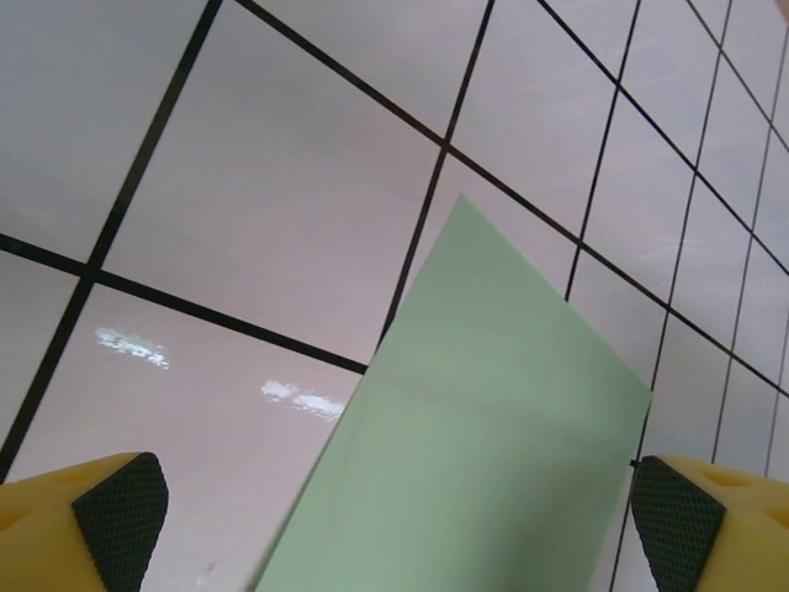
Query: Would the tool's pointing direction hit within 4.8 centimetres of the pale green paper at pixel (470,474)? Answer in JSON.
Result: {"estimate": false}
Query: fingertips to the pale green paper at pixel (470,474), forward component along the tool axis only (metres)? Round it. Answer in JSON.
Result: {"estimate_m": 0.09}
